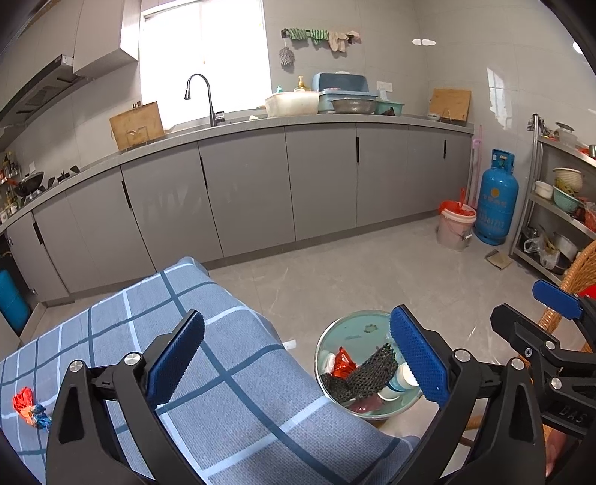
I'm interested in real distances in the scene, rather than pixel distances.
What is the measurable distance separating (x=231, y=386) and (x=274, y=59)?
1.812m

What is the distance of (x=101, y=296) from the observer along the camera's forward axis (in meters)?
1.076

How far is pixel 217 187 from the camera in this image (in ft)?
3.522

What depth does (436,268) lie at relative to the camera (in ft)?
3.712

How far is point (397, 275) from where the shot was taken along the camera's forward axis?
3.715 ft

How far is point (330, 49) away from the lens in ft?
4.334

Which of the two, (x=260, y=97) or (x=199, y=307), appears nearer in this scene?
(x=199, y=307)

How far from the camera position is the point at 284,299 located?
1.063 meters

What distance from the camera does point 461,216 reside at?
1117mm

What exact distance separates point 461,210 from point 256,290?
4.302 ft

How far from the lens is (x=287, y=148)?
3.570 ft

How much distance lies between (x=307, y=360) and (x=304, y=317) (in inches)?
8.80

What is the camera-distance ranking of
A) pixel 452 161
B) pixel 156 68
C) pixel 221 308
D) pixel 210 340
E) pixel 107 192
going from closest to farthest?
pixel 210 340, pixel 221 308, pixel 107 192, pixel 156 68, pixel 452 161

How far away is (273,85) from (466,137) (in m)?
1.592

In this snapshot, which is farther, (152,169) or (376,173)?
(376,173)

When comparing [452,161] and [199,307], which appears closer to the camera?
[199,307]

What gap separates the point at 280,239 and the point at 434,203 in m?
1.250

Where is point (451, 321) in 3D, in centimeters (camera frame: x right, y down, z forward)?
(67.6, 34.6, 81.3)

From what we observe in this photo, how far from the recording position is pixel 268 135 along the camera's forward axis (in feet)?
3.380

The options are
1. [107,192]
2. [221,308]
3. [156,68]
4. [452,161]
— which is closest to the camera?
[221,308]

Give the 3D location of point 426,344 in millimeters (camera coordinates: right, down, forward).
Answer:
(50, 39, 73)

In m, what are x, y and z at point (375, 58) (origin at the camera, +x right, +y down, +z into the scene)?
(0.669, -1.566, 1.429)

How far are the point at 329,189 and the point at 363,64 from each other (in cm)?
124.2
